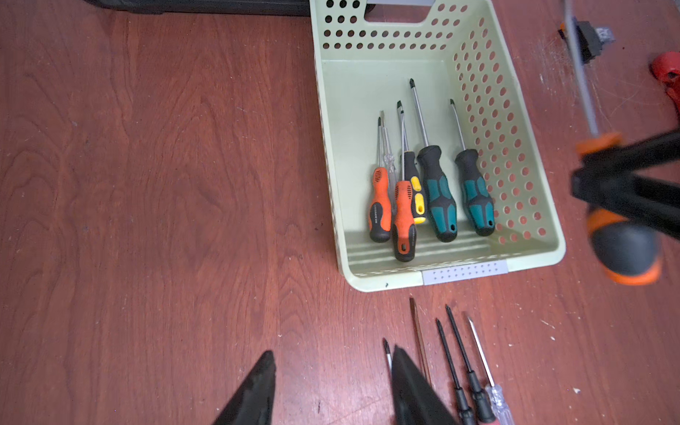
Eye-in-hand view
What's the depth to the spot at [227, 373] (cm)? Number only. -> 24.0
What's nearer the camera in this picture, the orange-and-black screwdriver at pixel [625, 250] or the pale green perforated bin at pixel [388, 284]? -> orange-and-black screwdriver
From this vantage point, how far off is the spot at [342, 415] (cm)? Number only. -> 24.5
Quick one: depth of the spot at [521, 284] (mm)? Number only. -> 304
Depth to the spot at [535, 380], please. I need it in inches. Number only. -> 11.0
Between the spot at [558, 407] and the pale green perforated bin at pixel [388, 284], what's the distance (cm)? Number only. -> 26.6
